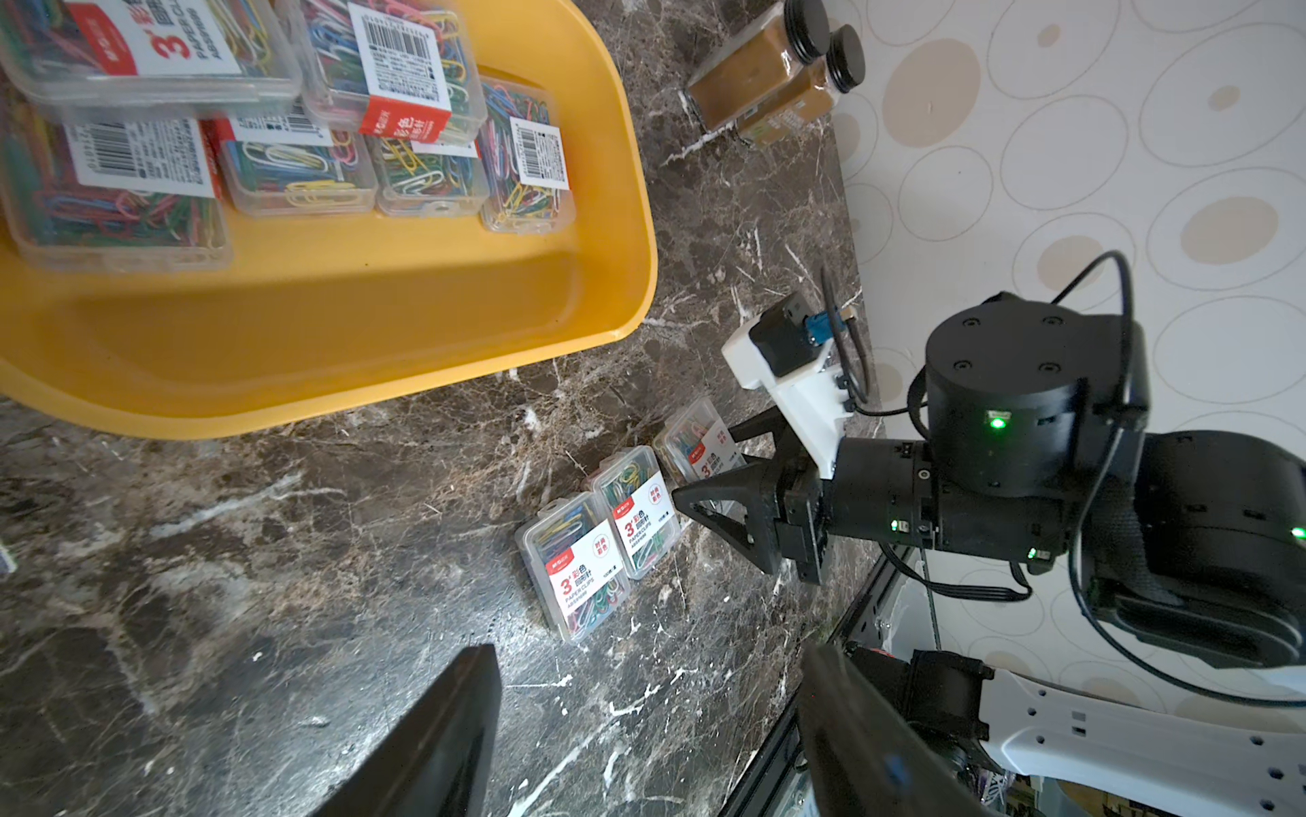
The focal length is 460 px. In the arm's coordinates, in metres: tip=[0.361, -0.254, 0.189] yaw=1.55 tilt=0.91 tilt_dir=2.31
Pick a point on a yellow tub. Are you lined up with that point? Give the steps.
Yellow tub: at (360, 310)
Spot straight below the gripper: (403, 549)
Gap right in the picture ≈ -0.025 m
Gap up in the picture ≈ 0.106 m
Picture right, in the arm's axes = (cos(yaw), sin(yaw)) = (cos(1.55), sin(1.55)) = (0.021, 1.000)
Picture up, in the arm's axes = (-sin(yaw), cos(yaw)) = (-1.000, 0.021)
Move = gap right · picture right + gap up · picture up = -0.025 · (0.021, 1.000) + 0.106 · (-1.000, 0.021) = (-0.107, -0.023) m
Goal = tip + move = (0.361, -0.254) + (-0.107, -0.023) = (0.254, -0.277) m
Distance to move = √((-0.107)² + (-0.023)²) = 0.109 m
Lined up (within 0.02 m)? 0.109 ≥ 0.02, so no
